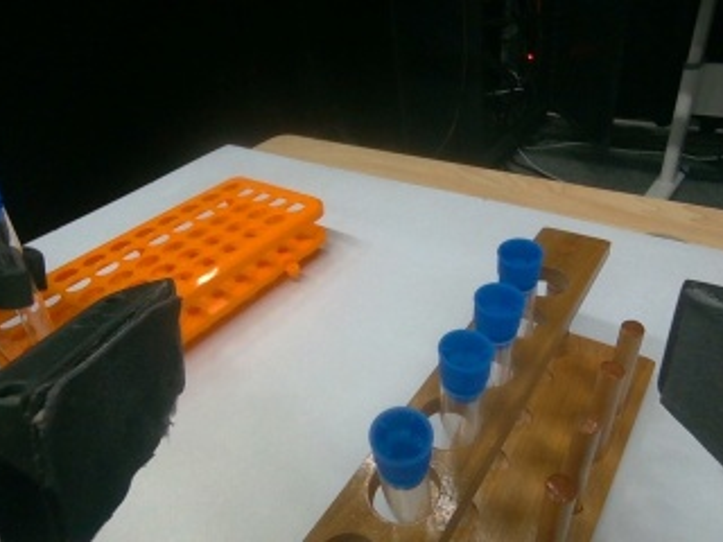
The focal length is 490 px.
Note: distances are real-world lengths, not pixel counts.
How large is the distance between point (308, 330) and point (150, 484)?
136 mm

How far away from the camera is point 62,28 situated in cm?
102.4

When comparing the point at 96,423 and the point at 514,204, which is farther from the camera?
the point at 514,204

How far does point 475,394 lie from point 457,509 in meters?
0.036

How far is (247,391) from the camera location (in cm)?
31.5

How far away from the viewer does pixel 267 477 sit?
26.2 cm

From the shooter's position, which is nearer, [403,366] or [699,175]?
[403,366]

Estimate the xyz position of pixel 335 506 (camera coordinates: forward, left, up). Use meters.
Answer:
(0.154, 0.008, -0.074)

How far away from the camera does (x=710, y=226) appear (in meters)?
0.413

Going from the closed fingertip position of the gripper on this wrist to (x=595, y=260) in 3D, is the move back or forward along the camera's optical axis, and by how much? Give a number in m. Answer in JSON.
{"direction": "forward", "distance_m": 0.121}

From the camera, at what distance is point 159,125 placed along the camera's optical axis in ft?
4.253

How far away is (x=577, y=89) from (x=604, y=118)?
0.821 feet

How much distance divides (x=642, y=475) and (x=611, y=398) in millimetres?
64

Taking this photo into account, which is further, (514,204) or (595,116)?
(595,116)

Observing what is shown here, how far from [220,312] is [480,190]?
307 millimetres

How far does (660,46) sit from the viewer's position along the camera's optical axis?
1.811 metres

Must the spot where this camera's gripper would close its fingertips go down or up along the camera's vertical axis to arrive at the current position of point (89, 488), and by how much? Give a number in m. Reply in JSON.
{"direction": "down", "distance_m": 0.022}

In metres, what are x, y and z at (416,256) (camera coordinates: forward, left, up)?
(0.408, -0.046, 0.012)

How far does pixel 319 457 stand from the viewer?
0.267m

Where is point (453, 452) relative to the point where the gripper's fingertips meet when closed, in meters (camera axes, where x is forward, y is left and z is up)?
(0.051, -0.020, -0.054)

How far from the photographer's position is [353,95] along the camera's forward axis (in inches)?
67.79

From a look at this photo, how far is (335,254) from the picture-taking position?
0.429 meters

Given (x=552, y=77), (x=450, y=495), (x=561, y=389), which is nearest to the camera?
(x=450, y=495)

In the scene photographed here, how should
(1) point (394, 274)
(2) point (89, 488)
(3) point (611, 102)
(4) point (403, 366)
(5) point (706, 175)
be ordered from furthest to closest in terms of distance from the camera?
(5) point (706, 175) > (3) point (611, 102) > (1) point (394, 274) > (4) point (403, 366) > (2) point (89, 488)

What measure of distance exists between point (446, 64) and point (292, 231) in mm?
1343

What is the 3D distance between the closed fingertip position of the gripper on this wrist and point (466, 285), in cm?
26.3

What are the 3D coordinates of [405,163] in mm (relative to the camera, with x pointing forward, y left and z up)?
(604, -54, 132)
